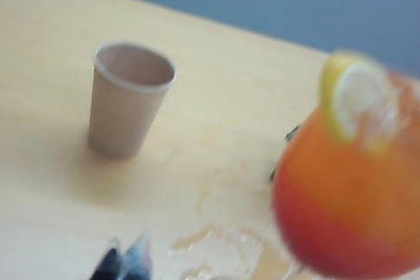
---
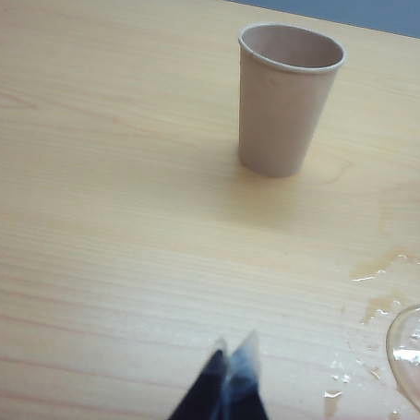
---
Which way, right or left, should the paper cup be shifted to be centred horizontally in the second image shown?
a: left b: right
a
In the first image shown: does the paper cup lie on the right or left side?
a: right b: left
b
